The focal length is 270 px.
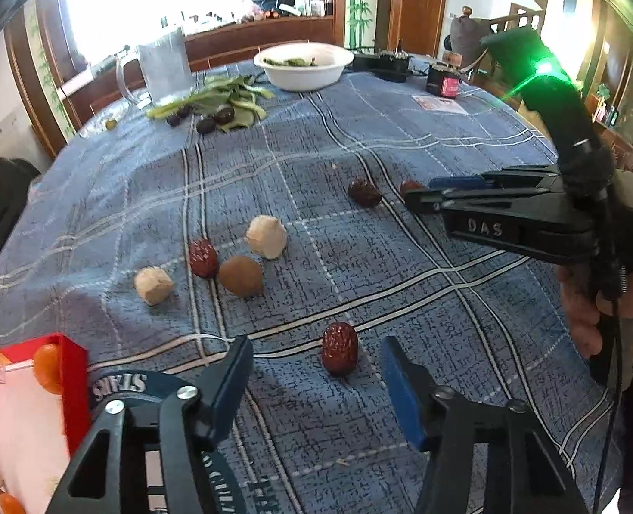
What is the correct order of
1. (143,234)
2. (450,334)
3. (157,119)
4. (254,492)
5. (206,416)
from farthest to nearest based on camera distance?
(157,119) → (143,234) → (450,334) → (254,492) → (206,416)

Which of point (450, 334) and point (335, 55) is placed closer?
point (450, 334)

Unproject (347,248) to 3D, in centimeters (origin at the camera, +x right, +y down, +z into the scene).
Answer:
(2.0, -0.5, 17.1)

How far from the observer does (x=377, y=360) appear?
0.430ft

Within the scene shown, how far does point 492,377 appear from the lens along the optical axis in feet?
0.39

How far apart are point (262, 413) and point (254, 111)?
321mm

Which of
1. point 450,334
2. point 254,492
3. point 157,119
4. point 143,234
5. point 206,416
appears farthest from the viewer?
point 157,119

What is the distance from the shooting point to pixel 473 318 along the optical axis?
140 millimetres

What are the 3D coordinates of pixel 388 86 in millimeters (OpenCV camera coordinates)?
(119, -287, 367)

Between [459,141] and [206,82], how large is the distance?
1.299ft

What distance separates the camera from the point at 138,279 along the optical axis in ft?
0.45

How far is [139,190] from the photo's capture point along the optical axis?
0.712 ft

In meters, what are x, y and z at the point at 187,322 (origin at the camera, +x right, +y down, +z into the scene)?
(-0.075, 0.037, 0.138)

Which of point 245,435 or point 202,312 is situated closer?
point 245,435

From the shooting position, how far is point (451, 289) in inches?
6.00

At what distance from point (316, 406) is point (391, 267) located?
9.4cm

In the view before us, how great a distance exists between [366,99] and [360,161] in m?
0.17

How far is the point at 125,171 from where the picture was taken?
241 millimetres

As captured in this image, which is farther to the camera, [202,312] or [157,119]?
[157,119]

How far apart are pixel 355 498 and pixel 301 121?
31.8 centimetres

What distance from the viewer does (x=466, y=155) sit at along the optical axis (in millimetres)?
247

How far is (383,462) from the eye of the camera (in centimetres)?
9.7

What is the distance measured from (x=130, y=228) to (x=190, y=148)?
115 millimetres
